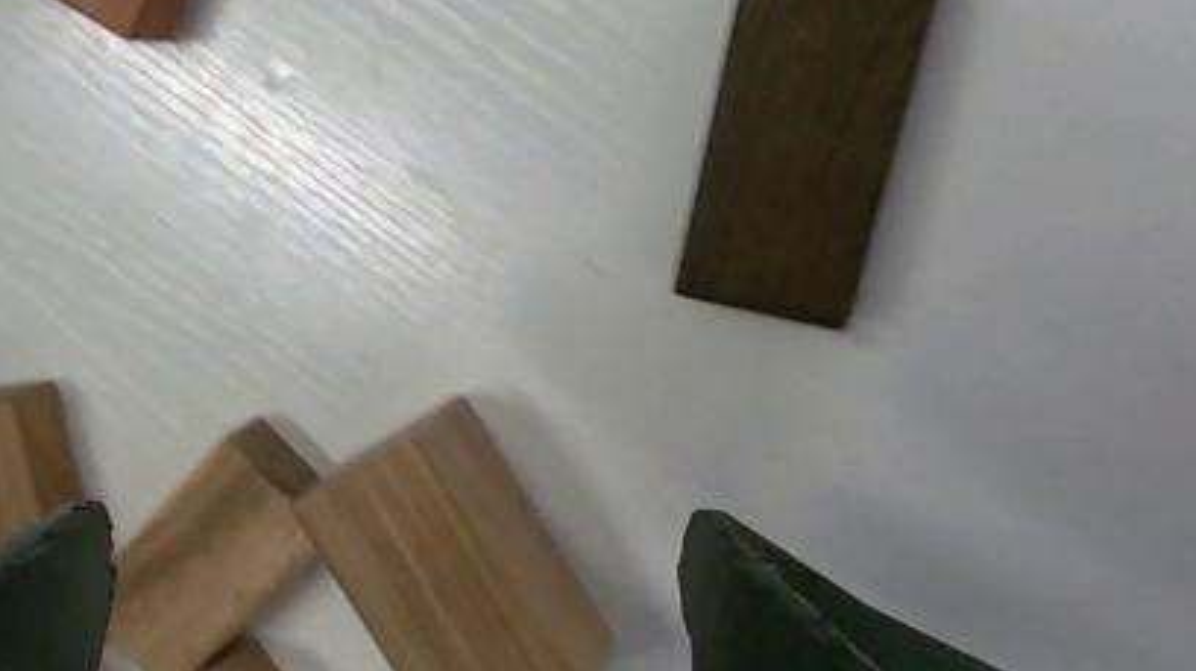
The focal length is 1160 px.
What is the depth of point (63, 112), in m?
0.242
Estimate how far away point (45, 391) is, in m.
0.257
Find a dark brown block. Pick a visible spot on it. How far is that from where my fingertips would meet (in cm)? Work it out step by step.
Where the fingertips would meet: pixel (392, 532), depth ≈ 14.9 cm
Dark brown block: pixel (831, 13), depth ≈ 17.8 cm
Forward = object depth - fingertip depth = 17.8 - 14.9 = 2.9 cm
Right of the fingertips ≈ 6.7 cm
Down from the fingertips ≈ -7.7 cm
Straight-line distance = √(forward² + right² + down²) = √(2.9² + 6.7² + (-7.7)²) = 10.6 cm
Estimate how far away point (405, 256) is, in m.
0.226
